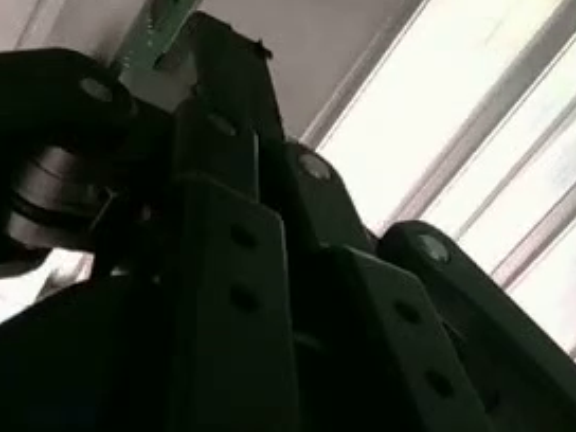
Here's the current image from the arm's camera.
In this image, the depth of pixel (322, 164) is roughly 13.6 cm.
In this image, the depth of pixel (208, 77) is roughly 14.2 cm.
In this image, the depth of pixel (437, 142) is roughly 24.0 cm.
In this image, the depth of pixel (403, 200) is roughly 25.2 cm.
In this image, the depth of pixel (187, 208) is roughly 9.7 cm.
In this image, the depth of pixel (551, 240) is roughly 26.6 cm.
